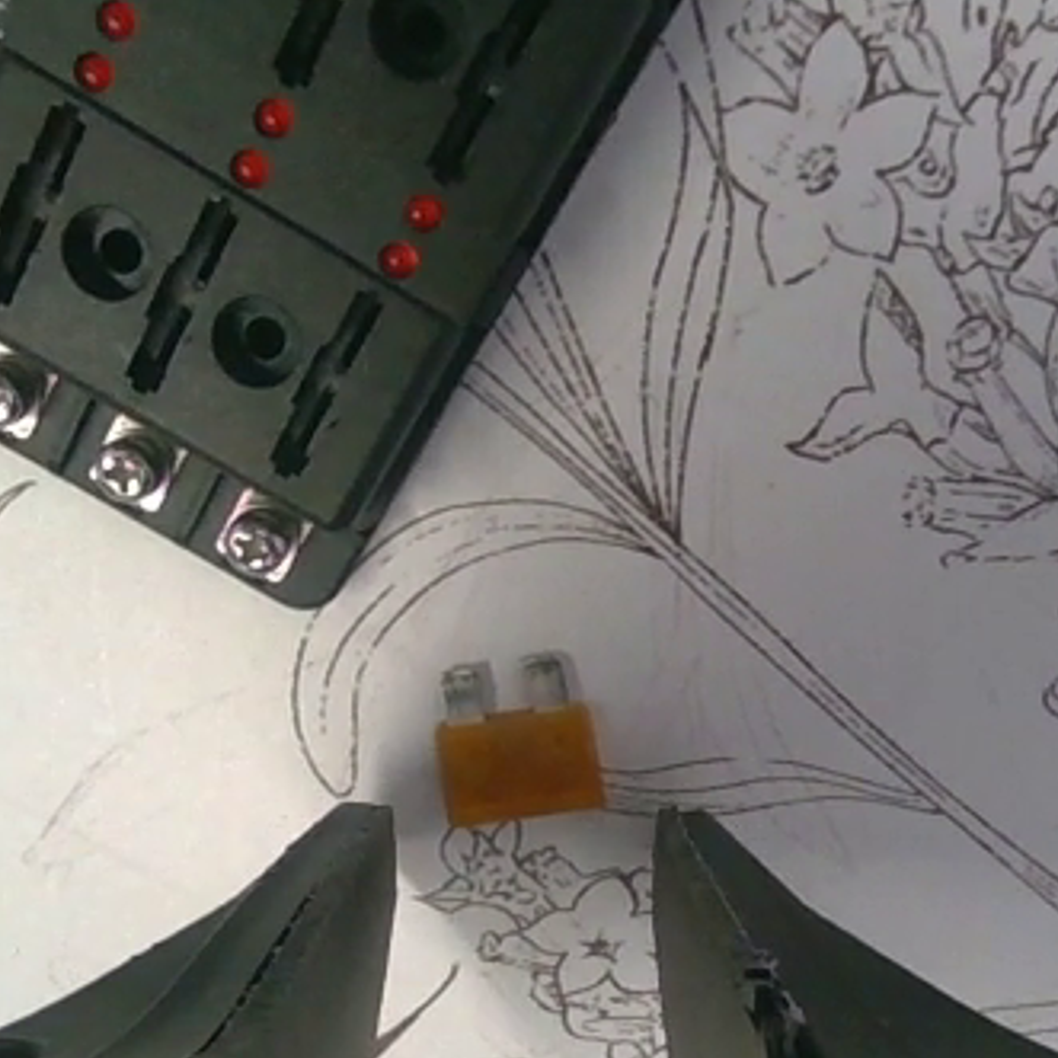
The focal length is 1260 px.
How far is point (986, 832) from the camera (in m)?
0.152
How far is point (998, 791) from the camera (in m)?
0.150
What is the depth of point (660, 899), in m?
0.143
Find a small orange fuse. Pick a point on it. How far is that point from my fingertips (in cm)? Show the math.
Where the fingertips would meet: at (492, 834), depth ≈ 14.9 cm
Small orange fuse: at (525, 762), depth ≈ 14.7 cm
Forward = object depth - fingertip depth = 14.7 - 14.9 = -0.2 cm
Right of the fingertips ≈ 0.4 cm
Down from the fingertips ≈ -0.9 cm
Distance = √(forward² + right² + down²) = √((-0.2)² + 0.4² + (-0.9)²) = 1.0 cm
